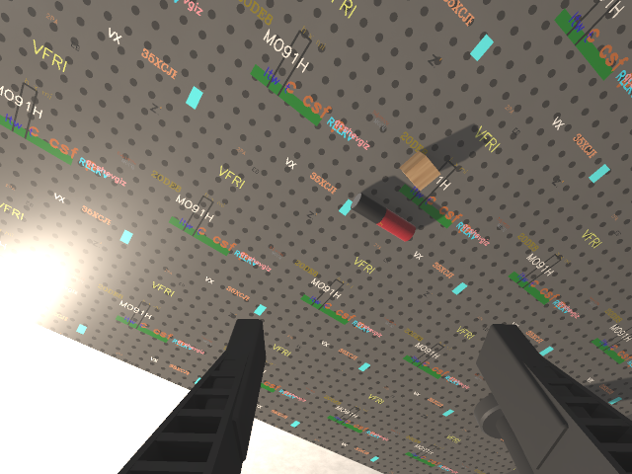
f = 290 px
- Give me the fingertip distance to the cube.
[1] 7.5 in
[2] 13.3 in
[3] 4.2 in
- 1
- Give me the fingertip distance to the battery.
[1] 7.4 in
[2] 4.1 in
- 1
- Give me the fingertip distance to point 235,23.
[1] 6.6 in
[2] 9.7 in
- 2
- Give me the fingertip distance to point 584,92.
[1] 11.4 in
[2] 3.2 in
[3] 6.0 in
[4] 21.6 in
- 1
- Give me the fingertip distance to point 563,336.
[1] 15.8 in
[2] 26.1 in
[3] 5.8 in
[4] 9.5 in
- 1
